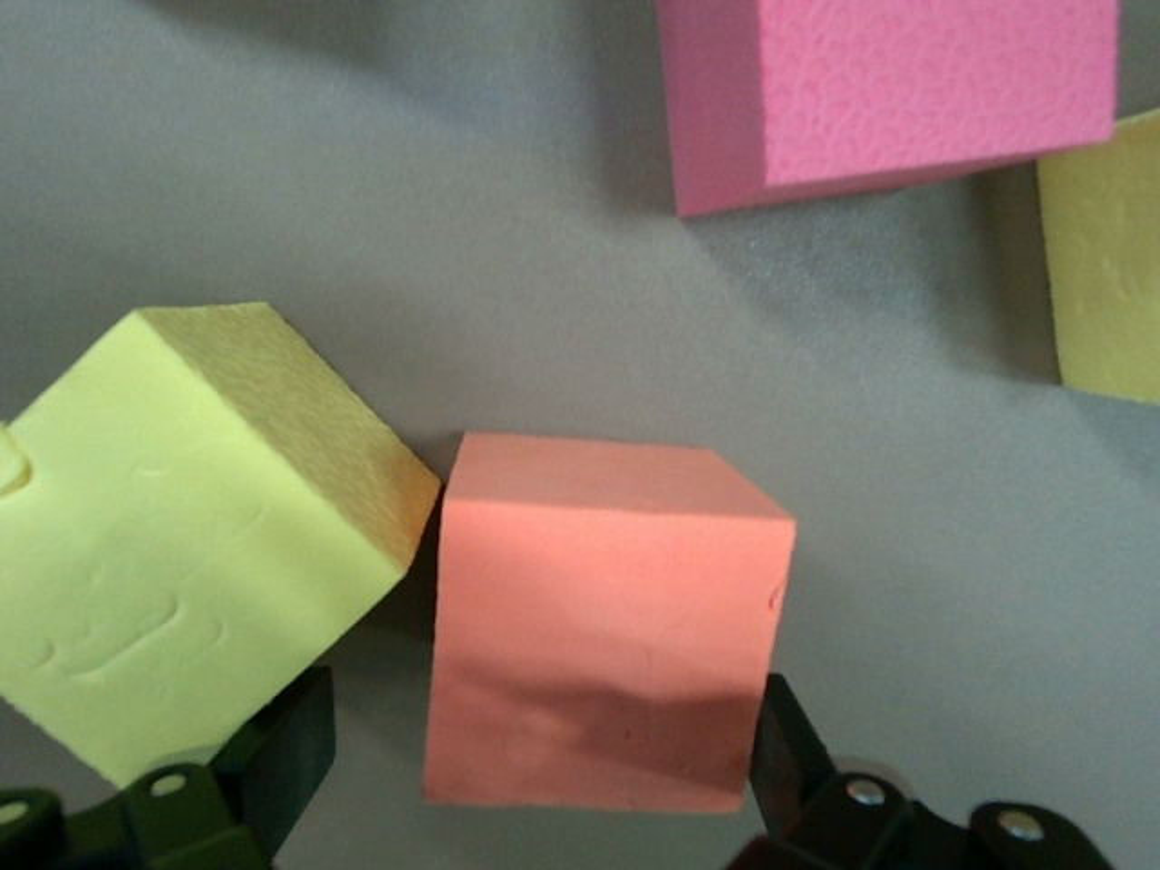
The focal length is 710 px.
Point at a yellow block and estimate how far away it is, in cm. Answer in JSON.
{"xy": [183, 546], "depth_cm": 10.9}
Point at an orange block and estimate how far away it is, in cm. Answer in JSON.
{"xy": [608, 626], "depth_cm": 12.5}
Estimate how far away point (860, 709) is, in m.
0.200
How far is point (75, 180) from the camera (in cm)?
15.2
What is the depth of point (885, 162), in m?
0.111
